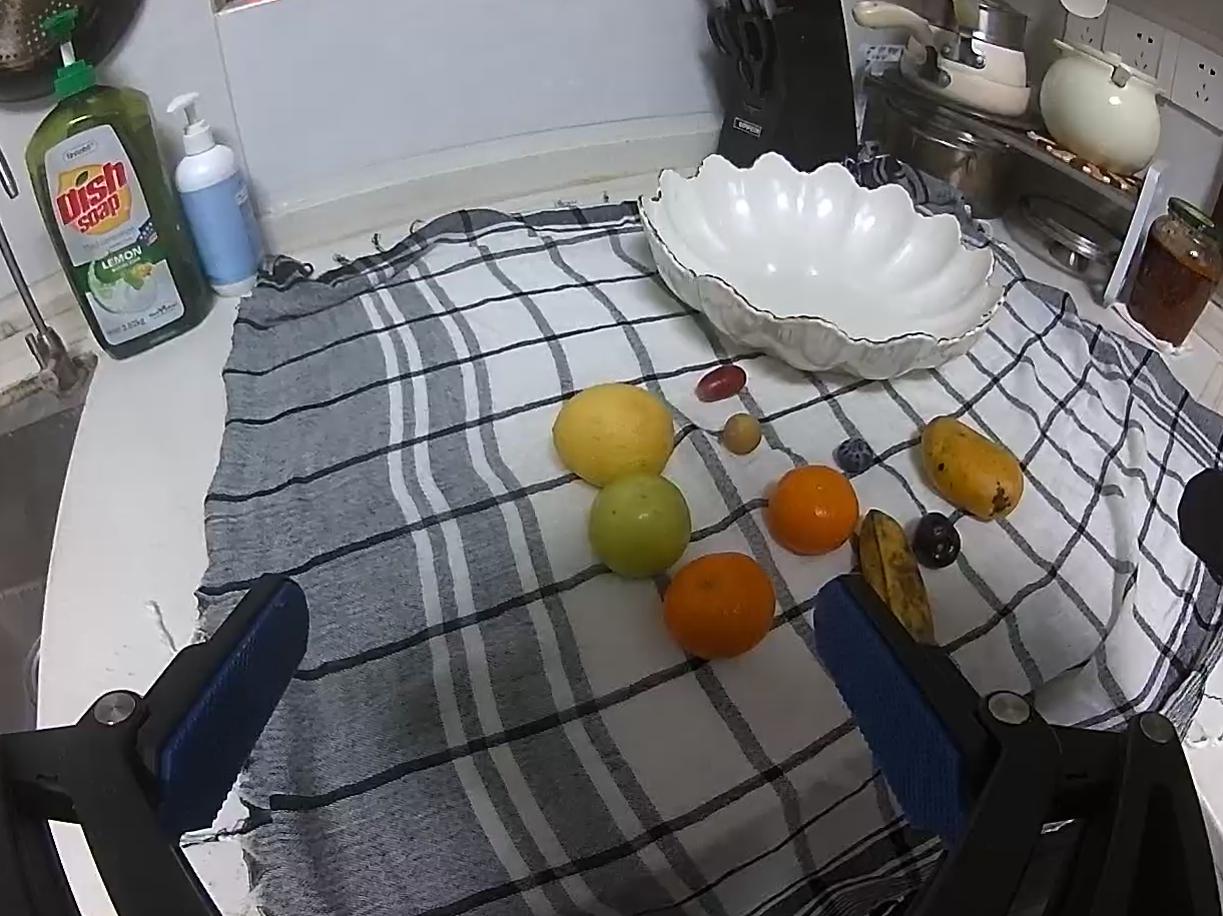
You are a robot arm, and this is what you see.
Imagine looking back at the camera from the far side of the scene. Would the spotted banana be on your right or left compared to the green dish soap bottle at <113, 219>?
Left.

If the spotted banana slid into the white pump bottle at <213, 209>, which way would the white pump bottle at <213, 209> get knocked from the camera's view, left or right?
Left.

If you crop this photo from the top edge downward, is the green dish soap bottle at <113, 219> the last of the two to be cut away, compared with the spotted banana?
No.

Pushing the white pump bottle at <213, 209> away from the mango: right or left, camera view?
Left.

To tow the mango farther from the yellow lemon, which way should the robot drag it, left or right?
Right.

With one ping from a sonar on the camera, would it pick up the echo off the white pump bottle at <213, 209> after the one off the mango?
Yes.

